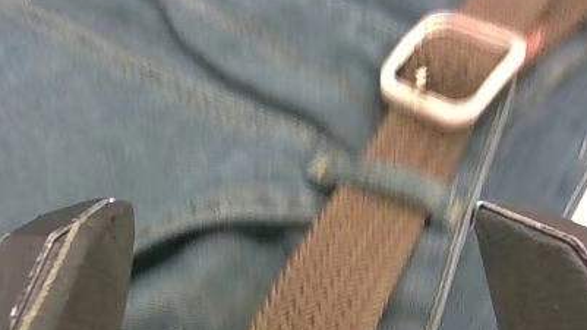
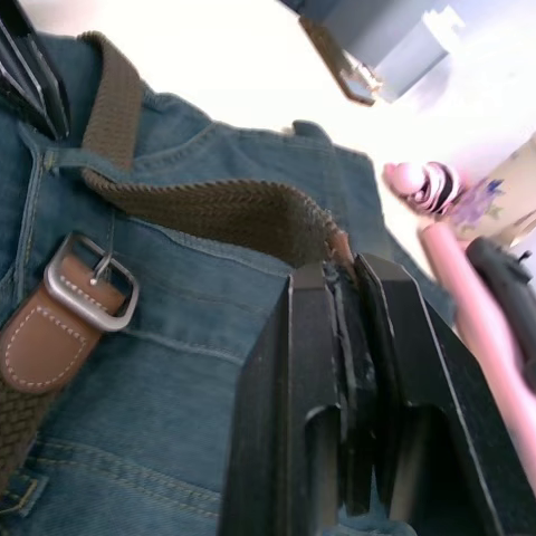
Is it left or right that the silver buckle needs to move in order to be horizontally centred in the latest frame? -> Right.
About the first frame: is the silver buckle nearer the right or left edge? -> Right.
